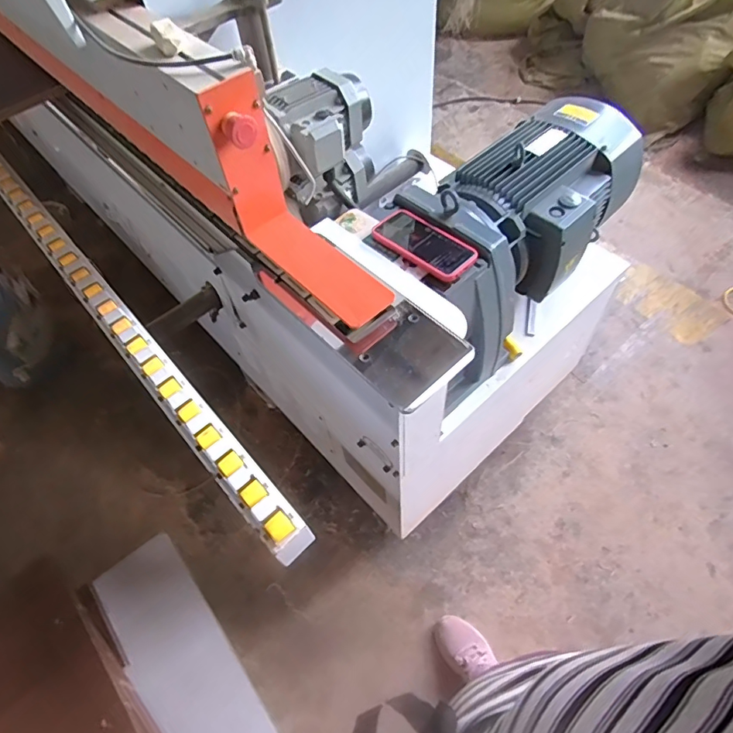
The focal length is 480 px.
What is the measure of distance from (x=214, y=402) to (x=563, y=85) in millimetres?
2262

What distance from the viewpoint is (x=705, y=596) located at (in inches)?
51.53

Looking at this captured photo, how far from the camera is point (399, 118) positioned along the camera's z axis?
3.907ft

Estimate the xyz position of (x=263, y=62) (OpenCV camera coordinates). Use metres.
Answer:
(-0.168, -0.498, 0.792)

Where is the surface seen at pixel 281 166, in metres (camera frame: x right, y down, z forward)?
(-0.129, -0.305, 0.736)

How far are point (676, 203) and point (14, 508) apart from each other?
2.655 meters

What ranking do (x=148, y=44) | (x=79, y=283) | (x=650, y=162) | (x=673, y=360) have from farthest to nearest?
(x=650, y=162), (x=673, y=360), (x=79, y=283), (x=148, y=44)

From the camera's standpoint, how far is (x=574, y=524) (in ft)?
4.722

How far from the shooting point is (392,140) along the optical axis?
123.6 centimetres

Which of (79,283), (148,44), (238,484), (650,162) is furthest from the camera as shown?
(650,162)

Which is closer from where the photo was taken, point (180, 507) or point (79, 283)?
point (79, 283)

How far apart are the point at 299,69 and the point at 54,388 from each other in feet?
4.344

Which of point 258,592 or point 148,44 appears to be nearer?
point 148,44

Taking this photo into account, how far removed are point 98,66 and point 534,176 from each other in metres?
0.743

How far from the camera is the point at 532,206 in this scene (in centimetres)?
83.3

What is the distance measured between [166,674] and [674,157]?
106.96 inches

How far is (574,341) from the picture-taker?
4.292 ft

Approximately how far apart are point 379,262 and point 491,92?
226.6 cm

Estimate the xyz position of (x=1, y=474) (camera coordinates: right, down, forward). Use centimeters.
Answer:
(-112.3, 33.3, 148.1)

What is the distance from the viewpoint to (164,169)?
0.849 metres

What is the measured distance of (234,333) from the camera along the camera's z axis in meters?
1.263

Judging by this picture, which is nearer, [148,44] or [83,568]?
[148,44]

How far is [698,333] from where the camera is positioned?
5.297 feet
